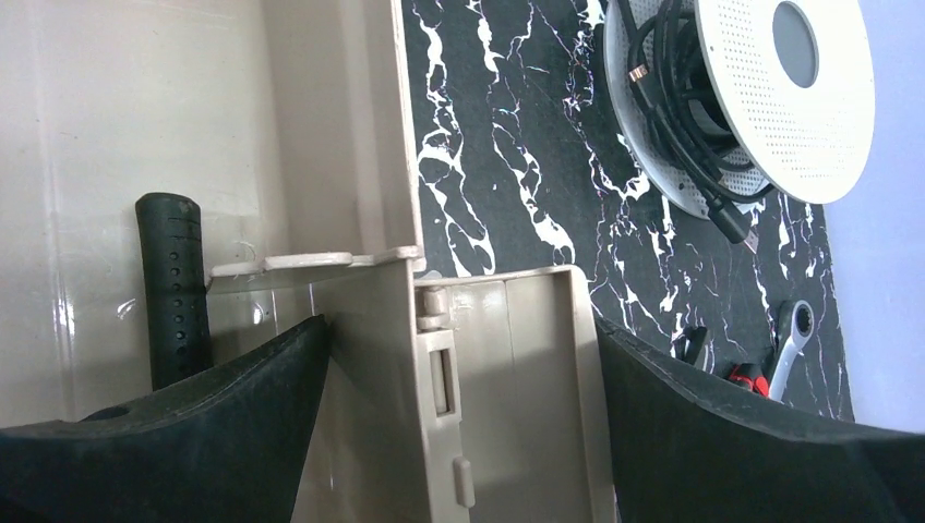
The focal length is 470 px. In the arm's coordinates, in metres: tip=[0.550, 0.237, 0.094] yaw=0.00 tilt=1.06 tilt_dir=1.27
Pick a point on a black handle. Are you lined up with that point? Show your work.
Black handle: pixel (168, 213)
Where the gripper would land if lowered vertically: (457, 326)
Error right in the image ≈ -0.083 m
Error up in the image ≈ 0.038 m
Image right, in the arm's axes = (cos(yaw), sin(yaw)) = (cos(0.00), sin(0.00)) = (1.000, 0.000)
Image up, in the arm's axes = (-sin(yaw), cos(yaw)) = (0.000, 1.000)
Move = error right * image right + error up * image up = -0.083 * (1.000, 0.000) + 0.038 * (0.000, 1.000) = (-0.083, 0.038) m
Goal = tip + move = (0.550, 0.237) + (-0.083, 0.038) = (0.467, 0.275) m
Distance to move = sqrt((-0.083)^2 + 0.038^2) = 0.091 m
Lined up (within 0.02 m)? 0.091 >= 0.02, so no
